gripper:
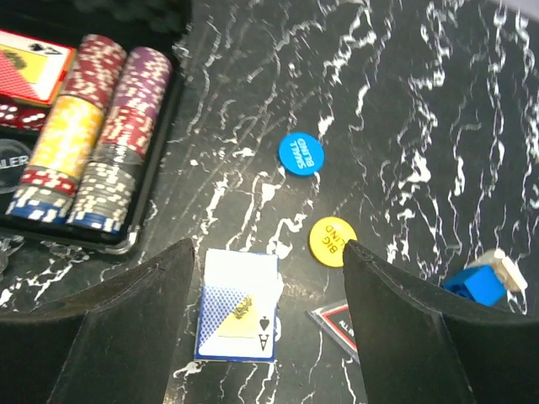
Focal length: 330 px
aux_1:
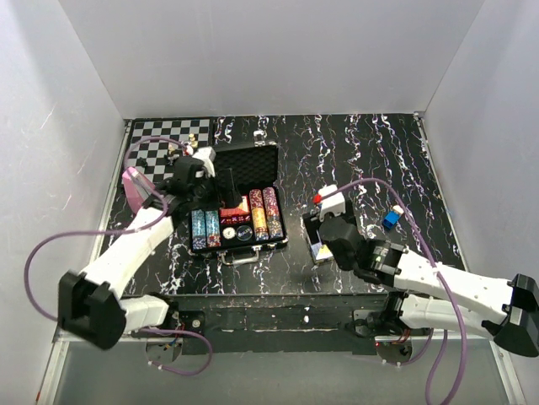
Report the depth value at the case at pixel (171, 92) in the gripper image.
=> Its depth is about 31.4 cm.
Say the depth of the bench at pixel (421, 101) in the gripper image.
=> About 42.3 cm from the camera.
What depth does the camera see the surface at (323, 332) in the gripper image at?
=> The camera is 30.7 cm from the surface at (323, 332) in the gripper image.
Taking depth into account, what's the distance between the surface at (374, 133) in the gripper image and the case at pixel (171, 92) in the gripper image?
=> About 23.2 cm, straight-line.
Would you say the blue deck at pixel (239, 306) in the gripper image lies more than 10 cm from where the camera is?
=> yes
